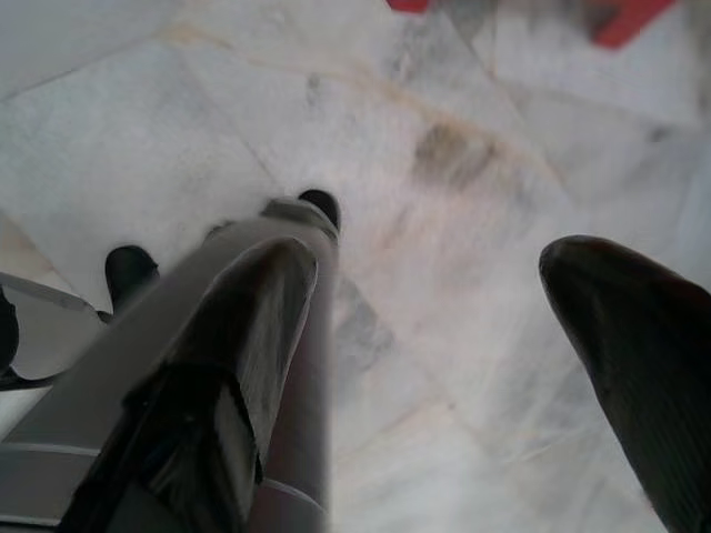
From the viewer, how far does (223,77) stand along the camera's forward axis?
1.932 ft

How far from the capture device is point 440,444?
0.705m

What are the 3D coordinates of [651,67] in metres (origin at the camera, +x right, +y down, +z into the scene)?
(0.407, -0.268, 0.612)

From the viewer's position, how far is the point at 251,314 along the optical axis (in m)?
0.069

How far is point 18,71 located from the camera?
1.887 ft

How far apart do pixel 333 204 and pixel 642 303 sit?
0.561 metres

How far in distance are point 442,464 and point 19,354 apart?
0.600m

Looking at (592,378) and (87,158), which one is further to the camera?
(87,158)

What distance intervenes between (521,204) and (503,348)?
215 millimetres

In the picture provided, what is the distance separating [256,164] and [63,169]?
254 mm

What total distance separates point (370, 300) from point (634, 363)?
0.582 m

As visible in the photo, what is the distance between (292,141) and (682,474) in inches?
23.27

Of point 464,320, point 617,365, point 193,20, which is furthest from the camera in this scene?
point 464,320

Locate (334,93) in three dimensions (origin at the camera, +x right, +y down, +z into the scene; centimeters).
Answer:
(-2.6, -22.6, 60.0)

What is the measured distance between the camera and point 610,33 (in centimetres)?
56.6

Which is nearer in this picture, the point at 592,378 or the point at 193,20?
the point at 592,378

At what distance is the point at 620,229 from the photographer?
0.655m

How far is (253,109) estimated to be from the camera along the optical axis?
59.8 centimetres

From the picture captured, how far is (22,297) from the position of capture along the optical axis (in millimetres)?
337

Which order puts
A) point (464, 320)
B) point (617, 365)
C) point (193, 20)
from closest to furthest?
point (617, 365)
point (193, 20)
point (464, 320)

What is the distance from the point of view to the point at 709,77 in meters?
0.618

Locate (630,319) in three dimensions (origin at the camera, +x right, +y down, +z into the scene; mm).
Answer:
(45, 9, 72)

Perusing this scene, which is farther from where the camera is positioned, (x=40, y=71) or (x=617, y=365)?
(x=40, y=71)
